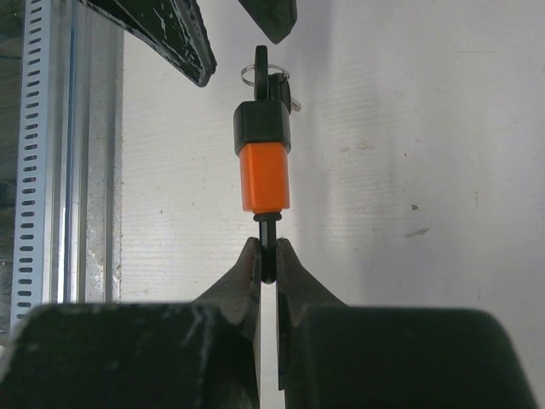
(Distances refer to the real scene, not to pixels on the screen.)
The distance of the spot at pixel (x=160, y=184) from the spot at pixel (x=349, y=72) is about 171 mm.
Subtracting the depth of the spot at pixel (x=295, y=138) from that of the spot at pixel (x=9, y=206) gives 86 mm.
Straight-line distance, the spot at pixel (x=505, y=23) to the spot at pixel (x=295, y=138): 150 mm.
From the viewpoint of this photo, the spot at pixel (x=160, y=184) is 273 mm away.
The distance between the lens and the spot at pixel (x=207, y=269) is 254 mm.
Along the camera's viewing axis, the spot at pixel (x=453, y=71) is 215 mm out.
